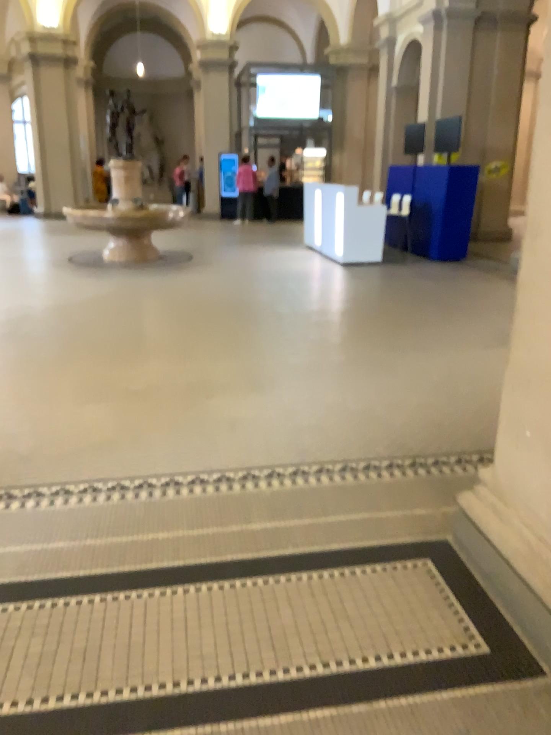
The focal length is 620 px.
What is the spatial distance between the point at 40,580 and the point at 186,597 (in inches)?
21.7

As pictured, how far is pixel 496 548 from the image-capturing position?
82.8 inches

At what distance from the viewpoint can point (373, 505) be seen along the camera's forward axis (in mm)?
2721

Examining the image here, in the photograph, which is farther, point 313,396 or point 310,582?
point 313,396

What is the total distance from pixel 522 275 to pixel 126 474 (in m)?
2.01

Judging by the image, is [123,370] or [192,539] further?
[123,370]

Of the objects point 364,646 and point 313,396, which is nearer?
point 364,646

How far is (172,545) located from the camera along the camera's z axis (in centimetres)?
243

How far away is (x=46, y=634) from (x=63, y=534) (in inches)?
22.9

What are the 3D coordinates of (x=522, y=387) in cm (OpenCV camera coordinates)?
(81, 7, 204)

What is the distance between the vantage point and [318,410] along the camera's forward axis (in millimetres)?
3811

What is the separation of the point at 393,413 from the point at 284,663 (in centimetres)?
211

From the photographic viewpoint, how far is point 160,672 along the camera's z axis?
1.83m

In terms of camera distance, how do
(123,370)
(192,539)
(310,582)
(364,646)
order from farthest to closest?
(123,370) > (192,539) > (310,582) > (364,646)

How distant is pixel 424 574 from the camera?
2270 mm

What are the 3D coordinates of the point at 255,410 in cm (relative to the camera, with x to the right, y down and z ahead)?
(-13, 28, 381)

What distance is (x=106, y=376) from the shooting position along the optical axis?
4.36 m

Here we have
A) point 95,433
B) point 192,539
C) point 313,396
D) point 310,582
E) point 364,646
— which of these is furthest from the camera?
point 313,396

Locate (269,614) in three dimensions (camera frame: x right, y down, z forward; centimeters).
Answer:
(-2, 83, 207)

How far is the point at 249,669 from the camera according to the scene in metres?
1.84

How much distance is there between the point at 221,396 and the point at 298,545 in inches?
68.5

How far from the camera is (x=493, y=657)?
6.19 ft

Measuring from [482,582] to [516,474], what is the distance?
0.43m
